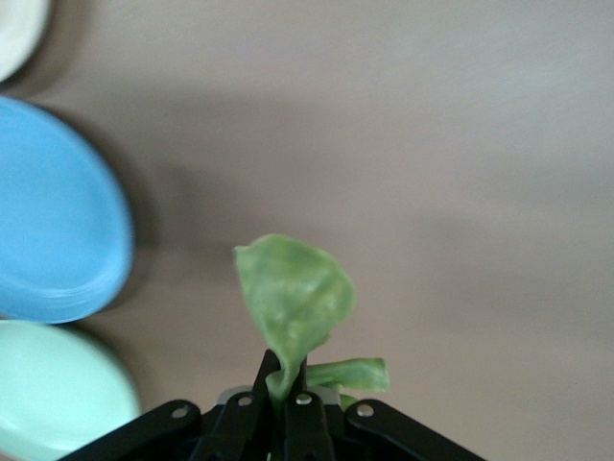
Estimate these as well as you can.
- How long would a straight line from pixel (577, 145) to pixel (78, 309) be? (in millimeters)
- Roughly 431 mm.
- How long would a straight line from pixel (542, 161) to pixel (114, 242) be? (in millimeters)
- Roughly 347 mm.
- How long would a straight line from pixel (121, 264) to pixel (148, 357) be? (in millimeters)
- Roughly 120 mm.
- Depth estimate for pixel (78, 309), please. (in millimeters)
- Roughly 332 mm.
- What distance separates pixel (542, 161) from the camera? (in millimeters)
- Roughly 276 mm.
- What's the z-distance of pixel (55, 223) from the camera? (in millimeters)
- Roughly 322 mm.
